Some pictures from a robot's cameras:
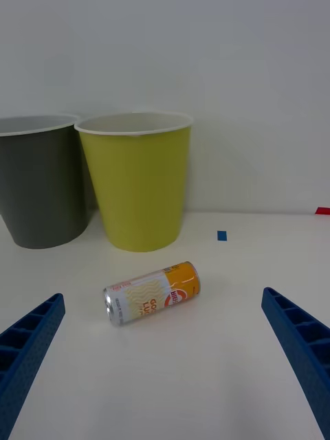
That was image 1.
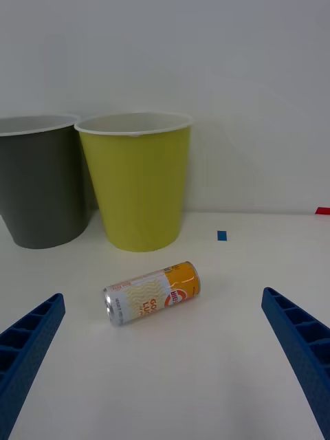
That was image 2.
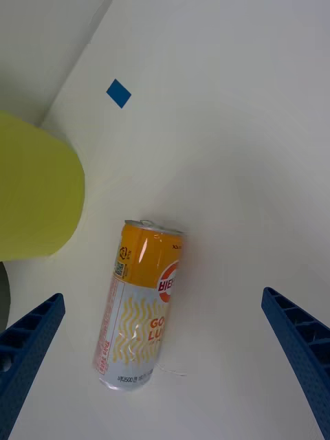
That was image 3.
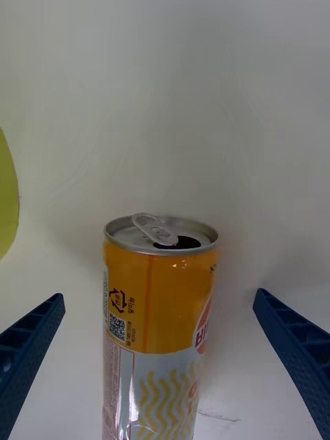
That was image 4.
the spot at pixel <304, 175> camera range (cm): 11.8
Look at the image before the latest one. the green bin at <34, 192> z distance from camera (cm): 26.6
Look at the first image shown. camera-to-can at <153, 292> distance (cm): 36.7
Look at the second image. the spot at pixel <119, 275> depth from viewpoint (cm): 46.4
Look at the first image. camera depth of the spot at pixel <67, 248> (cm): 53.7
